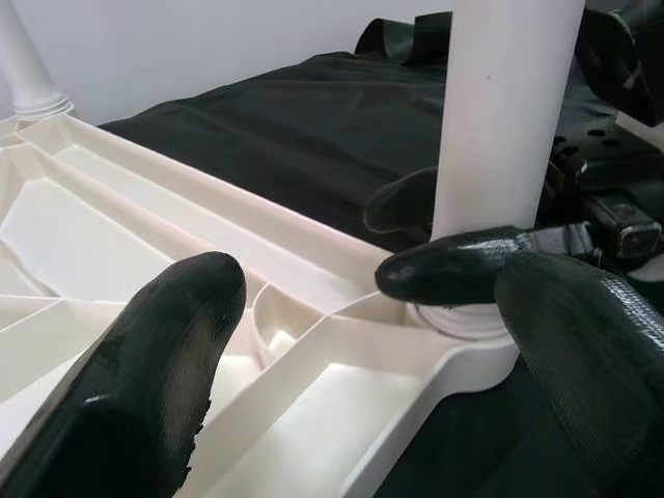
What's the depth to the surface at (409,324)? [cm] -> Approximately 17.6 cm.
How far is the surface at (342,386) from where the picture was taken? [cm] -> Approximately 17.1 cm.
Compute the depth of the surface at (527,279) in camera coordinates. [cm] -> Approximately 8.9 cm.
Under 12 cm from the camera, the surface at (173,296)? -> Yes.
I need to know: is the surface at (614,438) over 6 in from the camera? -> No.
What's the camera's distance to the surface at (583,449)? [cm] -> Approximately 7.1 cm.
